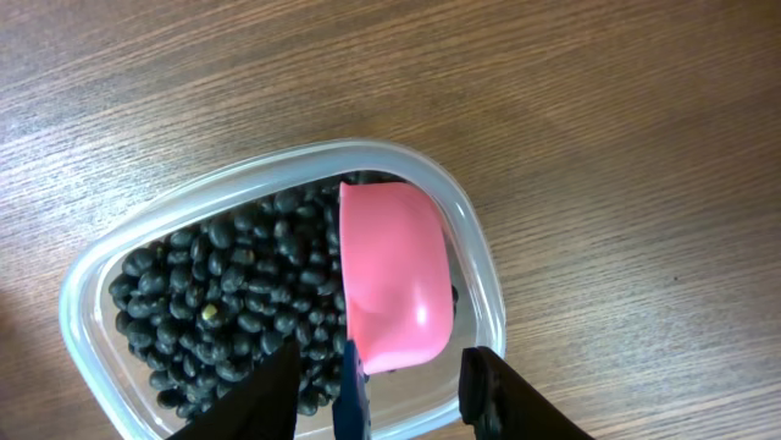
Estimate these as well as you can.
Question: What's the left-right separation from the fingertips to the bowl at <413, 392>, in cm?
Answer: right: 1.1

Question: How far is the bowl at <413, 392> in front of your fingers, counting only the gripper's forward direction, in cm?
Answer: 4.7

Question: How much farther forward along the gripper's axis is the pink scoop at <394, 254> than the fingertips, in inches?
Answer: 1.9

